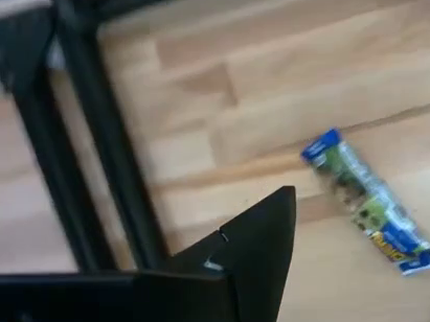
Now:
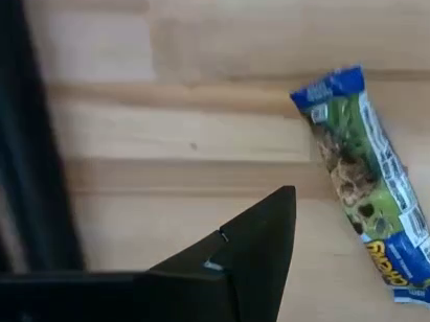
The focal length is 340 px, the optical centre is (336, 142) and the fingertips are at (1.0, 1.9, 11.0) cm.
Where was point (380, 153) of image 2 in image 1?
[362, 174]
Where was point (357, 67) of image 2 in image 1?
[333, 128]
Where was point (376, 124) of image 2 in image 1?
[355, 158]
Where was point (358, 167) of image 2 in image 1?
[351, 187]
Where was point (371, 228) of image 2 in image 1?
[370, 224]
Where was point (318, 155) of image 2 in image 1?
[326, 187]
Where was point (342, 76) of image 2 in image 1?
[328, 135]
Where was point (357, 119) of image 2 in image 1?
[341, 158]
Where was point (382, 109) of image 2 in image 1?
[358, 148]
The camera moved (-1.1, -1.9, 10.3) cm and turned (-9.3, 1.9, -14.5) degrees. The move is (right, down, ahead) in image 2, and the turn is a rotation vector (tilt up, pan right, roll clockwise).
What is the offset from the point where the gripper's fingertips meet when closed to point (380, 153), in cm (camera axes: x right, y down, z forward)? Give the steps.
Same point in image 1: (362, 174)
Lens distortion: small
Without the rotation = (362, 174) rotated by (9.3, -1.9, 14.5) degrees = (349, 123)
Disparity in x = 349 - 380 = -31 px
Pixels from centre = 349 - 336 = 13 px
Depth = (focal length * move right - pixels from centre * move ahead) / disparity = (340 * (-1.1) - 13 * 10.3) / (-31) = (-374 - 133.9) / (-31) = -507.9 / (-31) = 16.4 cm
Right of the camera = (x - centre x) * depth / focal length = (380 - 336) * 16.4 / 340 = 2.1 cm
Down from the camera = (y - centre y) * depth / focal length = (153 - 142) * 16.4 / 340 = 0.5 cm
From the fingertips = (right, down, depth) - fingertips = (2.1, 0.5, 16.4) - (1.0, 1.9, 11.0) = (1.1, -1.4, 5.4) cm
Would closing now pinch that exact spot? no
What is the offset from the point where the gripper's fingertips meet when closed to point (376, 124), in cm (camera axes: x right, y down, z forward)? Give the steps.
Same point in image 1: (355, 158)
Lens distortion: small
Without the rotation = (355, 158) rotated by (9.3, -1.9, 14.5) degrees = (346, 106)
Disparity in x = 346 - 376 = -30 px
Pixels from centre = 346 - 336 = 10 px
Depth = (focal length * move right - pixels from centre * move ahead) / disparity = (340 * (-1.1) - 10 * 10.3) / (-30) = (-374 - 103) / (-30) = -477 / (-30) = 15.9 cm
Right of the camera = (x - centre x) * depth / focal length = (376 - 336) * 15.9 / 340 = 1.9 cm
Down from the camera = (y - centre y) * depth / focal length = (124 - 142) * 15.9 / 340 = -0.8 cm
From the fingertips = (right, down, depth) - fingertips = (1.9, -0.8, 15.9) - (1.0, 1.9, 11.0) = (0.9, -2.7, 4.9) cm
Would closing now pinch that exact spot? no
